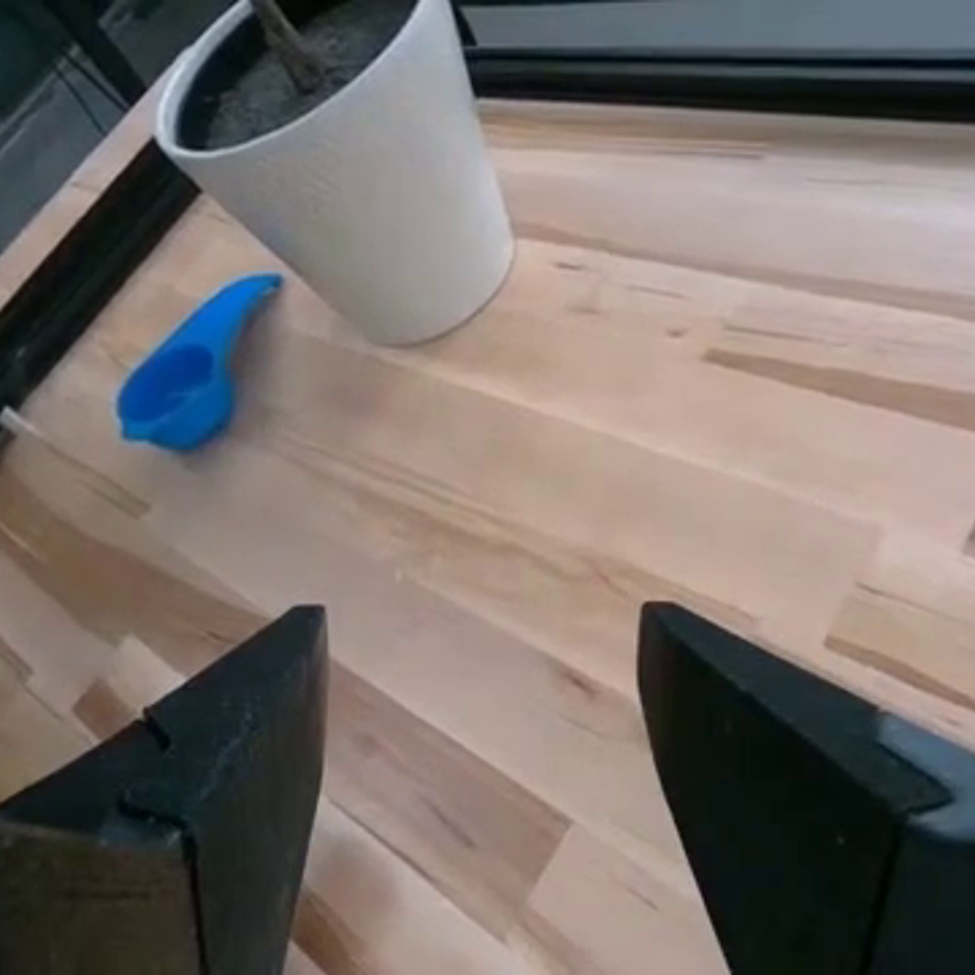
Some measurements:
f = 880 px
### How far should the fingers shift up or down, in the wrist frame, to be in line with the white plant pot at pixel (366, 193), in centimetres? Number only. Count down as positive.
-4.3

### if the hand moves 13 cm straight ahead, does it still fall short of the white plant pot at pixel (366, 193)
Yes

### Left of the end effector or right of it, where's the white plant pot at pixel (366, 193)?
left

